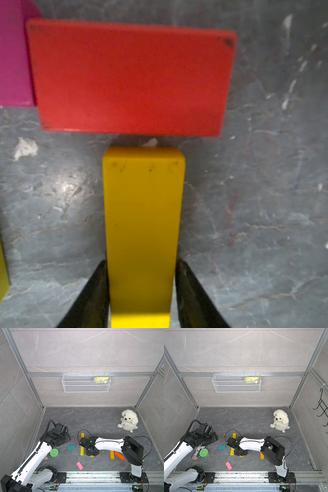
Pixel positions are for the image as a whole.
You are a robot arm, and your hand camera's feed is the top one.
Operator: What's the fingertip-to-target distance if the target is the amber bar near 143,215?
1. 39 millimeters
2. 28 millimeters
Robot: 1
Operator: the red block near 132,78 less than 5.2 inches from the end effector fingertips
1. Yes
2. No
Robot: 1
